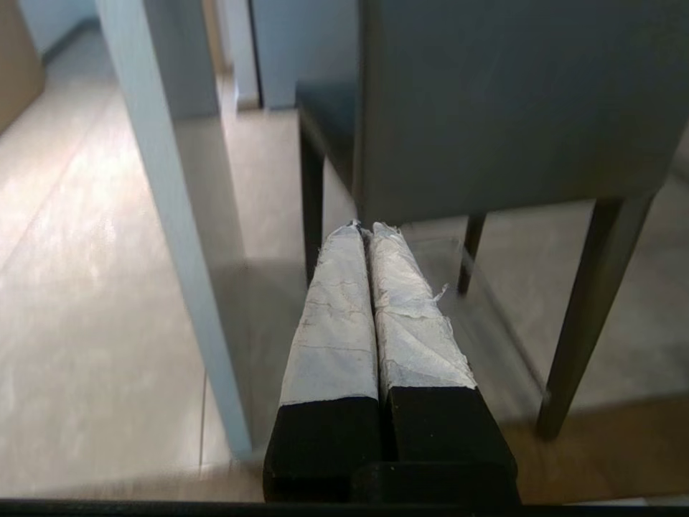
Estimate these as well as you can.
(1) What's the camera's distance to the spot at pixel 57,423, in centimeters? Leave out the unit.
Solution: 94.9
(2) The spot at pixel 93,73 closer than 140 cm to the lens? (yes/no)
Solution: No.
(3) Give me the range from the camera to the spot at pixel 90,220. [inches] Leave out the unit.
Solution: 62.0
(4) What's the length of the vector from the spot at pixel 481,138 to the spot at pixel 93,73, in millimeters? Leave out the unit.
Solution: 3227
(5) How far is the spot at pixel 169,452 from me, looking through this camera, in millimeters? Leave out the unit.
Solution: 902
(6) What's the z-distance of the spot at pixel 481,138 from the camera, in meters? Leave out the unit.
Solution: 0.486
